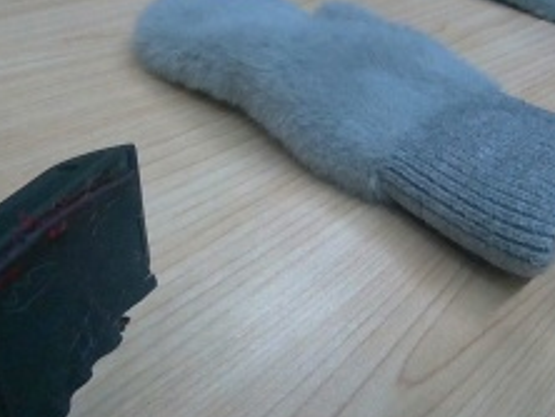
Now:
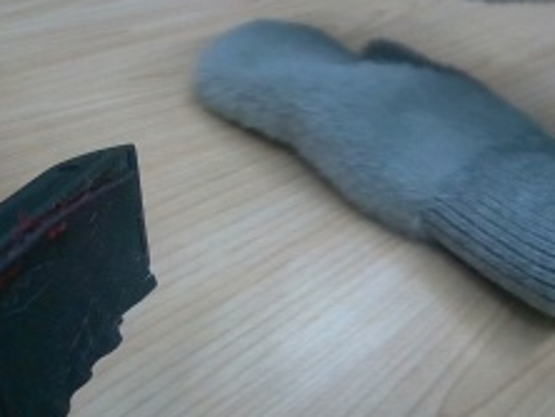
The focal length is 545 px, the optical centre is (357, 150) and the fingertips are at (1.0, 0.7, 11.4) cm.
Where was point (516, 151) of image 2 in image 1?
[475, 108]
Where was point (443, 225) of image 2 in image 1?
[401, 184]
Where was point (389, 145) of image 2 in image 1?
[344, 102]
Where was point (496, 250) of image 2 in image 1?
[456, 208]
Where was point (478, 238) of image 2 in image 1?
[438, 196]
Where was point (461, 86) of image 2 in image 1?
[417, 45]
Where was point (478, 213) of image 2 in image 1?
[438, 170]
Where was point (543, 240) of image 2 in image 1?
[506, 196]
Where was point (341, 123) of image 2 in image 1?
[293, 80]
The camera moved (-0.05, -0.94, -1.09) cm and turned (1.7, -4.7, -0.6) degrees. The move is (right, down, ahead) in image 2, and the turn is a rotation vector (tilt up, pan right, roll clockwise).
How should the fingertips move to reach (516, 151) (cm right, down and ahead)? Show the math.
Same point in image 1: (475, 108)
Lens distortion: small
With the camera's turn undone = (475, 108) rotated by (-1.7, 4.7, 0.6) degrees = (523, 125)
Disparity in y = 125 - 151 = -26 px
Pixels from centre = 125 - 150 = -25 px
Depth = (focal length * move down - pixels from centre * move ahead) / disparity = (545 * (-0.94) - (-25) * (-1.09)) / (-26) = (-512.3 - 27.25) / (-26) = -539.55 / (-26) = 20.8 cm
Right of the camera = (x - centre x) * depth / focal length = (516 - 357) * 20.8 / 545 = 6.1 cm
Down from the camera = (y - centre y) * depth / focal length = (151 - 150) * 20.8 / 545 = 0.0 cm
From the fingertips = (right, down, depth) - fingertips = (6.1, 0.0, 20.8) - (1.0, 0.7, 11.4) = (5.1, -0.7, 9.4) cm
Between the fingers? no
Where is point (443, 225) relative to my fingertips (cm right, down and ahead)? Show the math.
Same point in image 1: (401, 184)
Lens distortion: small
With the camera's turn undone = (401, 184) rotated by (-1.7, 4.7, 0.6) degrees = (446, 201)
Disparity in y = 201 - 225 = -24 px
Pixels from centre = 201 - 150 = 51 px
Depth = (focal length * move down - pixels from centre * move ahead) / disparity = (545 * (-0.94) - 51 * (-1.09)) / (-24) = (-512.3 - (-55.59)) / (-24) = -456.71 / (-24) = 19.0 cm
Right of the camera = (x - centre x) * depth / focal length = (443 - 357) * 19.0 / 545 = 3.0 cm
Down from the camera = (y - centre y) * depth / focal length = (225 - 150) * 19.0 / 545 = 2.6 cm
From the fingertips = (right, down, depth) - fingertips = (3.0, 2.6, 19.0) - (1.0, 0.7, 11.4) = (2.0, 1.9, 7.6) cm
Between the fingers? no
